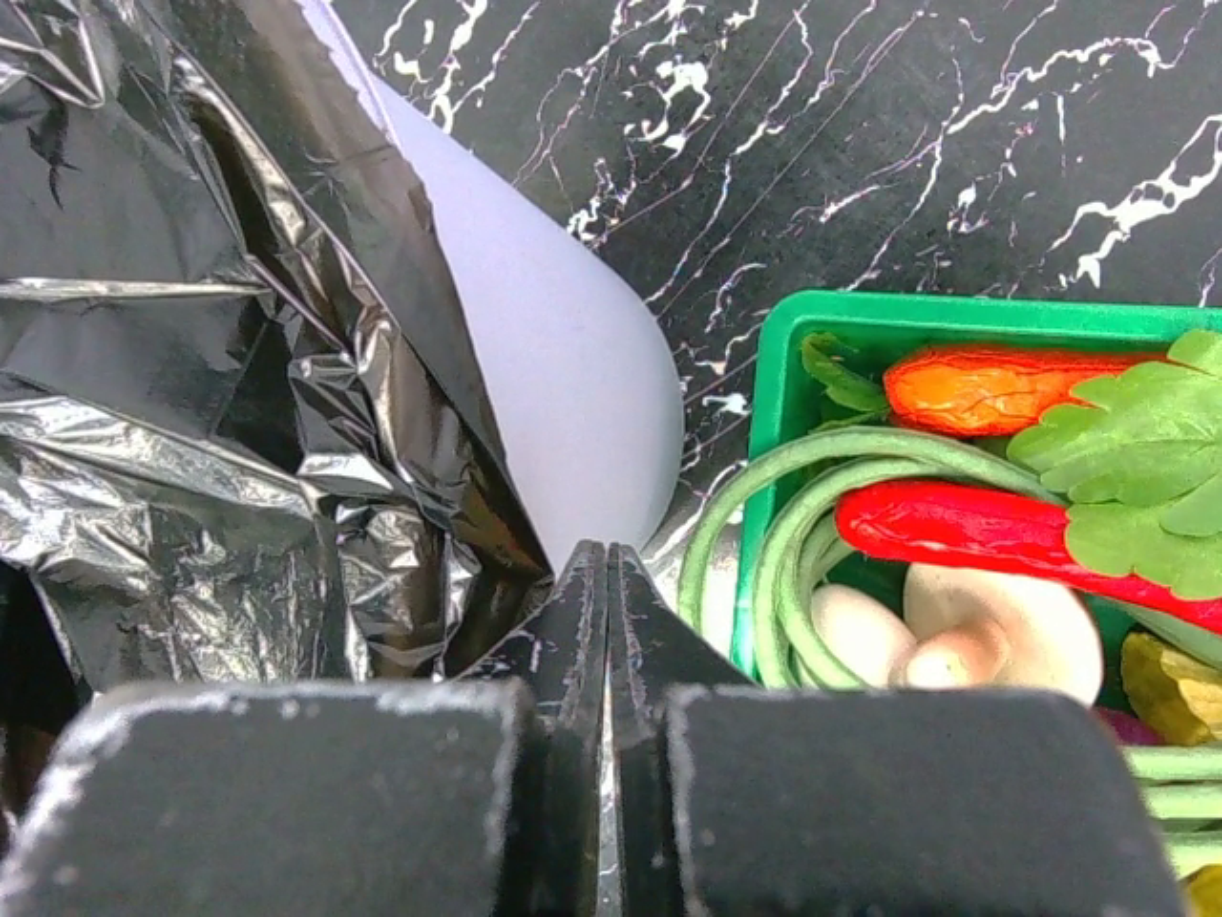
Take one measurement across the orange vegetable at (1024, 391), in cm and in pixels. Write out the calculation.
Real size ~ 2.9 cm
Edge pixels: (1024, 348), (1024, 428)
Apparent size = 428 - 348 = 80 px
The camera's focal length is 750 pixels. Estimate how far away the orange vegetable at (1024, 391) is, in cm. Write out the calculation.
Distance from the camera = focal length * real size / apparent size = 750 * 2.9 / 80 = 27.2 cm
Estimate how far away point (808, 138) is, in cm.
33.2
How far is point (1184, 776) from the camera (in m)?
0.232
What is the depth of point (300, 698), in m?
0.034
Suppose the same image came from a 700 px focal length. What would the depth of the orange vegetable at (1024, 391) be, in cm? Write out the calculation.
Distance from the camera = focal length * real size / apparent size = 700 * 2.9 / 80 = 25.4 cm
